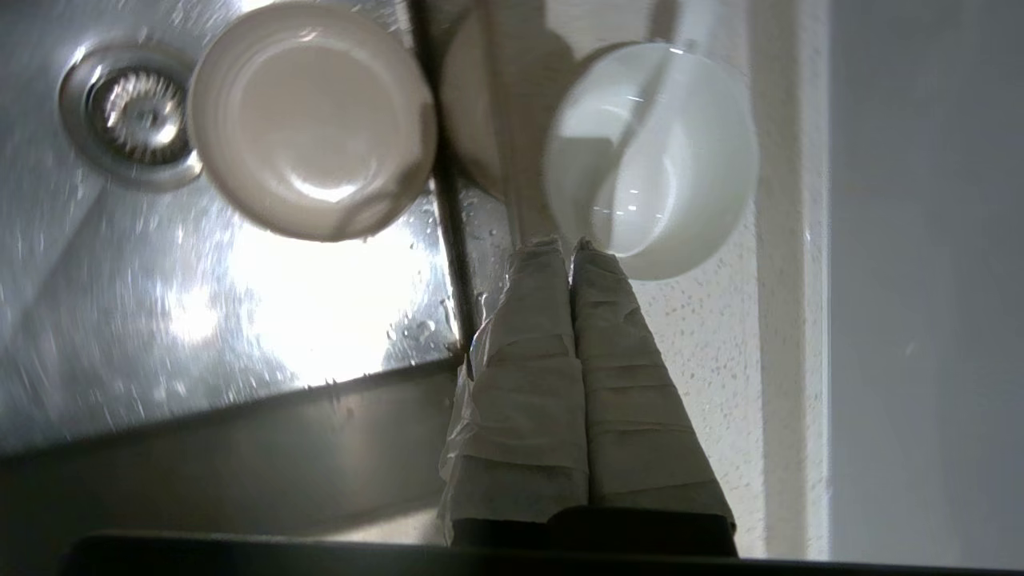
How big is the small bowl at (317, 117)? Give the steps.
True size ≈ 20.2 cm
Endpoints: (232, 203), (394, 40)
Size in the image = √((394 - 232)² + (203 - 40)²) = 230 px
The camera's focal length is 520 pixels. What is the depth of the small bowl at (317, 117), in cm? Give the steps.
Distance = focal length · true size / size in the image = 520 · 20.2 / 230 = 45.7 cm
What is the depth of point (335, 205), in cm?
47.3
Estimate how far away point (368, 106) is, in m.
0.465
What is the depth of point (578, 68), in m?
0.291
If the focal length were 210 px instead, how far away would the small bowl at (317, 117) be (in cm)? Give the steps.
Distance = focal length · true size / size in the image = 210 · 20.2 / 230 = 18.4 cm
